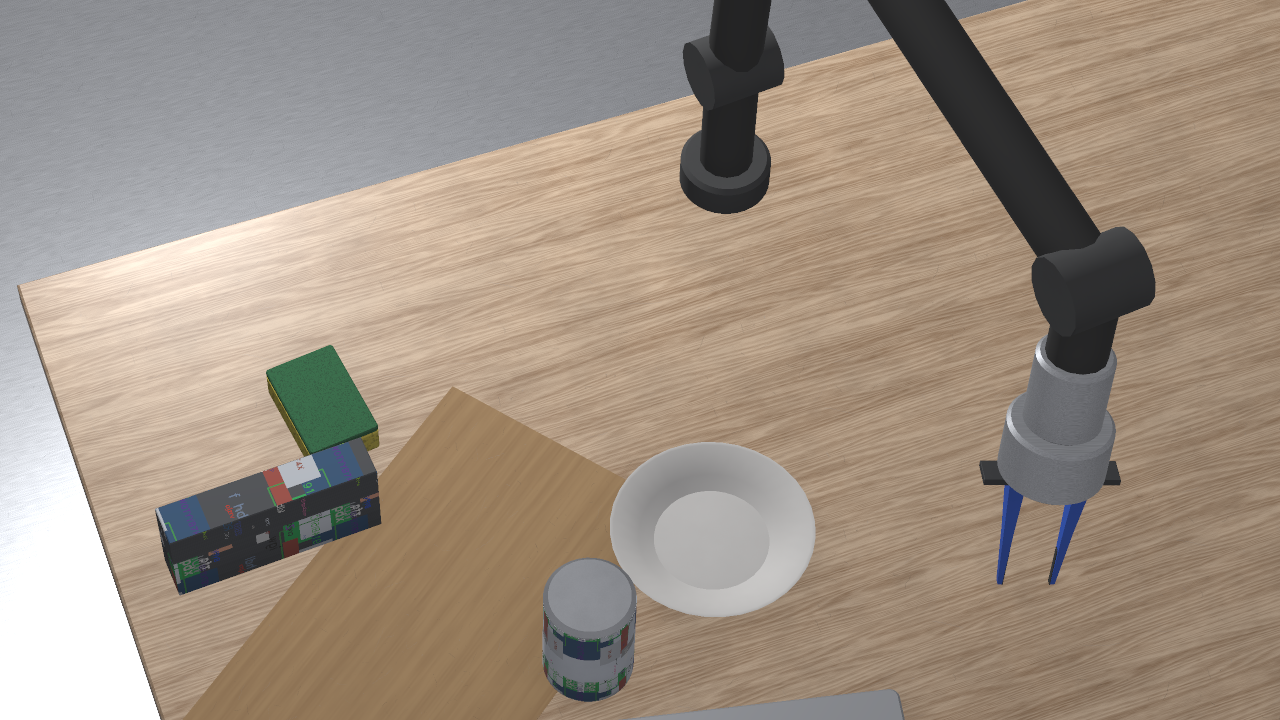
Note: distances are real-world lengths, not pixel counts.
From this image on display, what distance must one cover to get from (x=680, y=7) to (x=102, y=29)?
779mm

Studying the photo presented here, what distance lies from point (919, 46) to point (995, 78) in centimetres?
6.1

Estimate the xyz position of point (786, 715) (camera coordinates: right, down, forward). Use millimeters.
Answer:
(118, 286, 2423)

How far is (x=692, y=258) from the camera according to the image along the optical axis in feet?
8.86

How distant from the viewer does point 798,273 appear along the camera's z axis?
8.837 ft

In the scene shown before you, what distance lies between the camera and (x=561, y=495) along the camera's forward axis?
255.2 cm

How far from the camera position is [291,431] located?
2.57m

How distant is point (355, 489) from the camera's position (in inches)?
97.29

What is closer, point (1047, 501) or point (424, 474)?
point (1047, 501)

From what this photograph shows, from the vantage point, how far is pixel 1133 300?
2192mm

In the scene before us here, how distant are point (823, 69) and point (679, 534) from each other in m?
0.54

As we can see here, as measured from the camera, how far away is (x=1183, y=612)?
2.50 meters

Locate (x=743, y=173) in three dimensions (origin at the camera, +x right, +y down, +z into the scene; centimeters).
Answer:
(9.3, -16.8, 271.3)

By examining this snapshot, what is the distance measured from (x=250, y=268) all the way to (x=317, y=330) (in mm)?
92

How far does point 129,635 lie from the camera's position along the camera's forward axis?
351.4 centimetres

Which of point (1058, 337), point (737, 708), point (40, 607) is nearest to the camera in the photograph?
point (1058, 337)

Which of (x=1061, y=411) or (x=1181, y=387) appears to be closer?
(x=1061, y=411)

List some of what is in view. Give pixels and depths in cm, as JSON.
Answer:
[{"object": "can", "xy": [589, 629], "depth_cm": 235.1}, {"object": "plate", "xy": [712, 529], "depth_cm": 253.2}]
